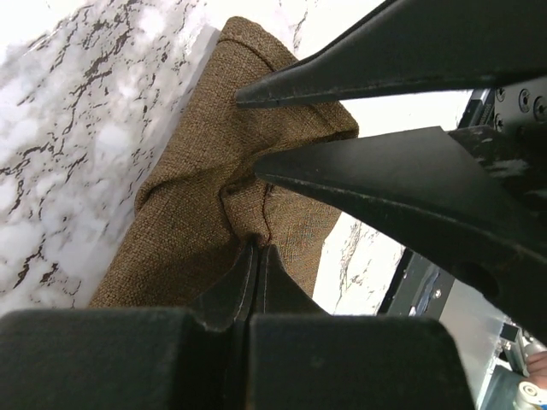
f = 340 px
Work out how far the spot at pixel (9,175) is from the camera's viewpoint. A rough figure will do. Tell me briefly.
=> The camera is 93 millimetres from the spot at pixel (9,175).
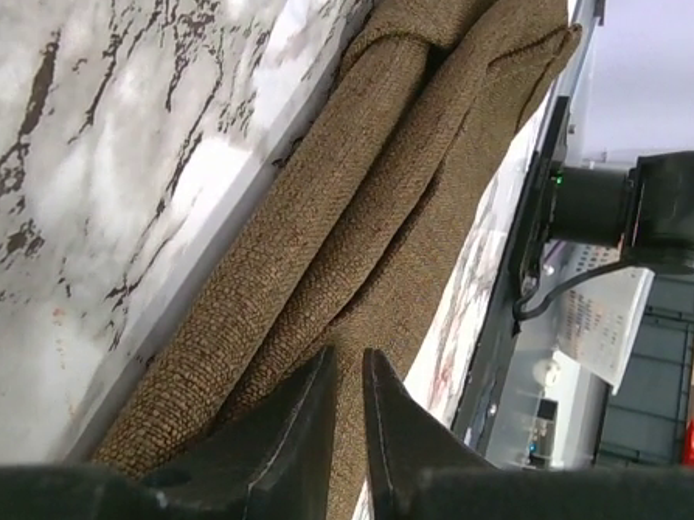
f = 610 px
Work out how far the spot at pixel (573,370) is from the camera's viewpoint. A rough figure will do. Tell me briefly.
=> The camera is 1133 millimetres from the spot at pixel (573,370).
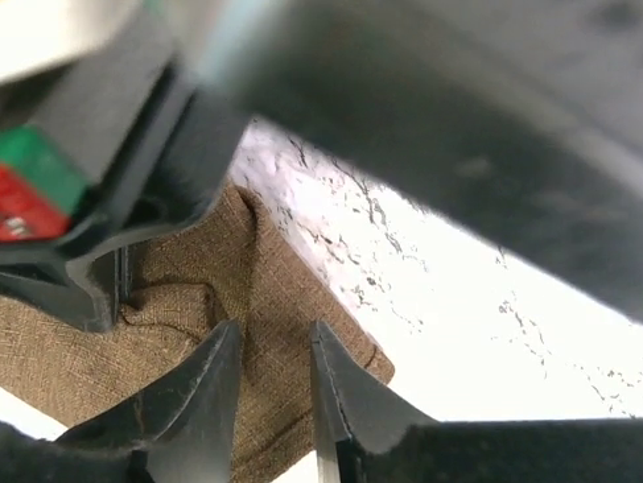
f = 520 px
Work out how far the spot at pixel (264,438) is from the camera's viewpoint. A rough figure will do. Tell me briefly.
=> The camera is 159 millimetres from the spot at pixel (264,438).
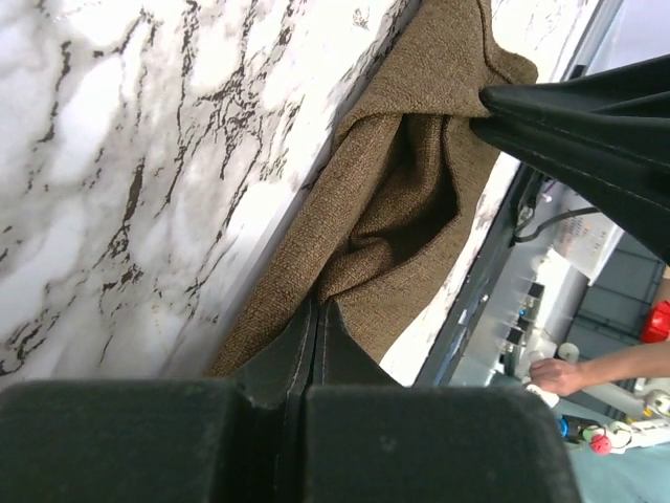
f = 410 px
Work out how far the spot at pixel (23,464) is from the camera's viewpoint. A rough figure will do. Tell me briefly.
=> The camera is 30 millimetres from the spot at pixel (23,464).
